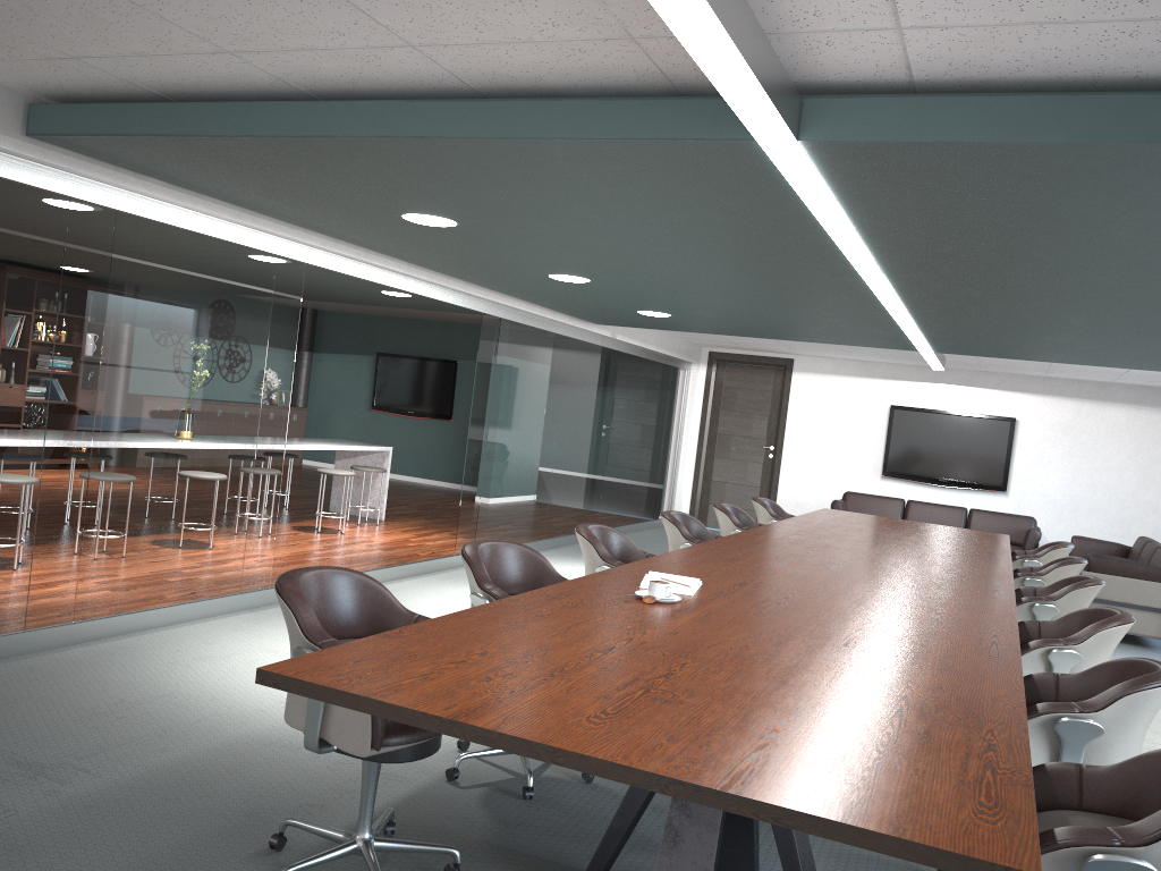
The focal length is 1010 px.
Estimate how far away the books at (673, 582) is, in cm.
343.5
